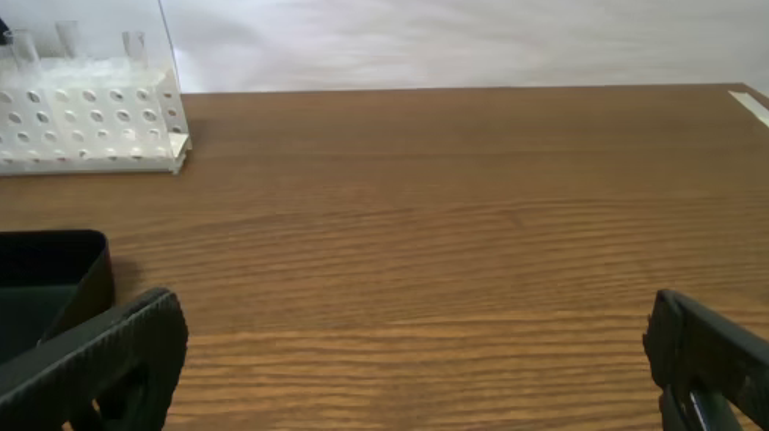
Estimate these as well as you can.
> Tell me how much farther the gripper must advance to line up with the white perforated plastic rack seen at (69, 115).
11.2 in
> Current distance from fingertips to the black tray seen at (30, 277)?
13.5 in
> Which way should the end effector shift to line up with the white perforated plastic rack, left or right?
Left
